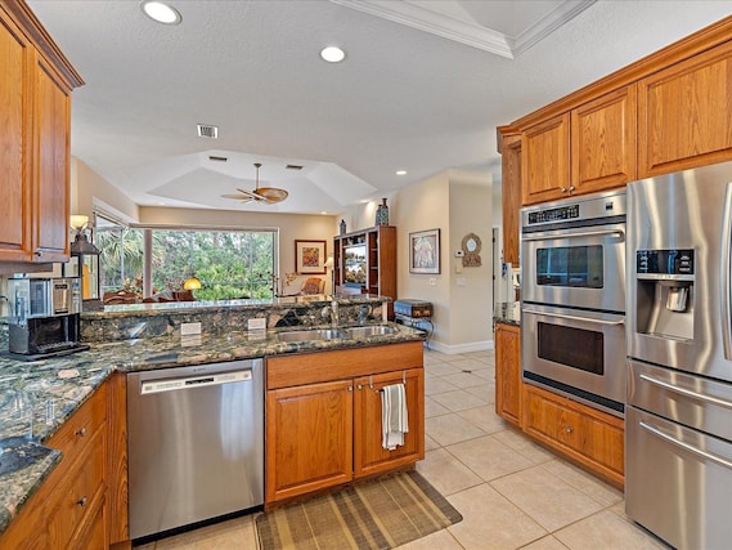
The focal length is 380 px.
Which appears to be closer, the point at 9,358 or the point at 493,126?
the point at 9,358

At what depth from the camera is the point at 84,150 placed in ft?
15.1

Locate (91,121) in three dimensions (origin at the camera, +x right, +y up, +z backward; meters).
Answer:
(-2.60, 1.46, -3.70)

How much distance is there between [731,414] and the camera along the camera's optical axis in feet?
4.98

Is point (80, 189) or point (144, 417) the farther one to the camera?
point (80, 189)

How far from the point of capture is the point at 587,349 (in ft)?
7.44

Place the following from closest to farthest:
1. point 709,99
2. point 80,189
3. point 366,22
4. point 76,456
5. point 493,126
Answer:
point 76,456
point 709,99
point 366,22
point 493,126
point 80,189

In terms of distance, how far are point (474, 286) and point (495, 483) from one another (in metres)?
3.60

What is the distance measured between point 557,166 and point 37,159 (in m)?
2.82

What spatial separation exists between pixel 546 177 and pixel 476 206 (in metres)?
3.09

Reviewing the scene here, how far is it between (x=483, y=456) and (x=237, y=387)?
5.88 feet

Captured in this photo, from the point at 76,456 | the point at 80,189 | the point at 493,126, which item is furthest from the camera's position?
the point at 80,189

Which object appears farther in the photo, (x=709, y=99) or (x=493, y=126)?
(x=493, y=126)

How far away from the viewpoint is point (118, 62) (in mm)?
2615

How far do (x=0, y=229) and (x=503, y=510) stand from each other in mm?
2661

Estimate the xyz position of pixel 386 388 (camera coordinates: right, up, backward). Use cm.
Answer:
(13, -68, -228)

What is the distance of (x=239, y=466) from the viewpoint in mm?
2003

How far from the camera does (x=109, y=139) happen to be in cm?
423

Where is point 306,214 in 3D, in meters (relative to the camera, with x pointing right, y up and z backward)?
(-1.49, 1.54, -9.73)

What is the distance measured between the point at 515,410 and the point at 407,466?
1.03m

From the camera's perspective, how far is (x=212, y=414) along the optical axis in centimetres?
194

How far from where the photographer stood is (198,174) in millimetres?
6636

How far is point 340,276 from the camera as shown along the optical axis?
8786mm
